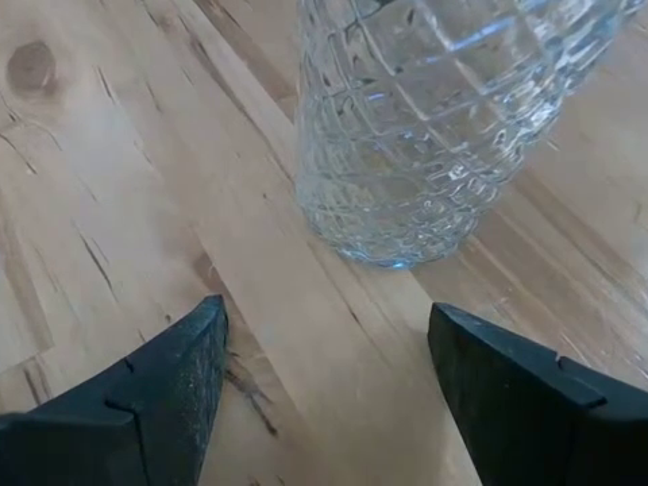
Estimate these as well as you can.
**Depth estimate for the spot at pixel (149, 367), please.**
about 2.7 in

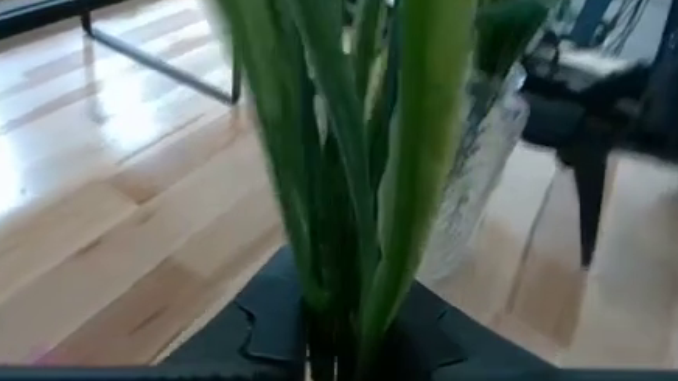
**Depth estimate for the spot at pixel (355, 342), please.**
about 3.2 in

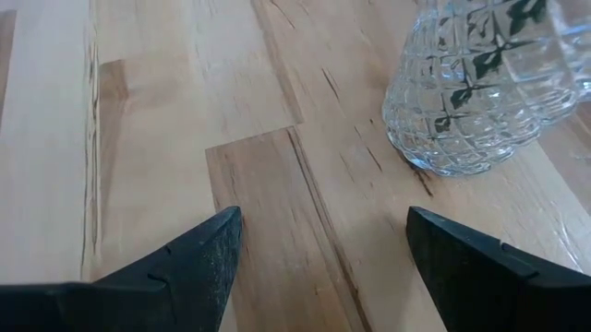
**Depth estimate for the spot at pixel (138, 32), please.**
about 6.1 in

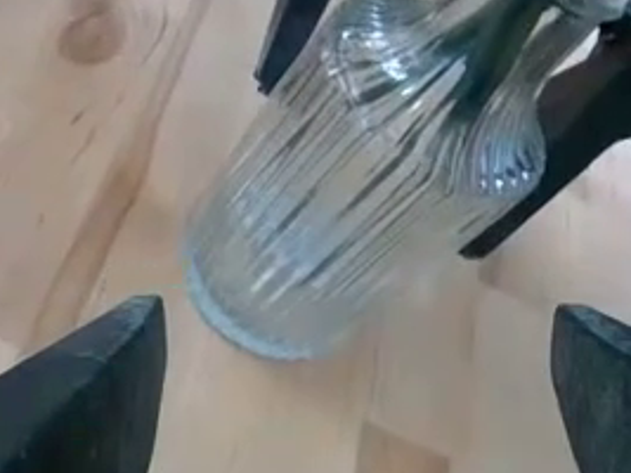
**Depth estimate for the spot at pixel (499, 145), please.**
about 6.9 in

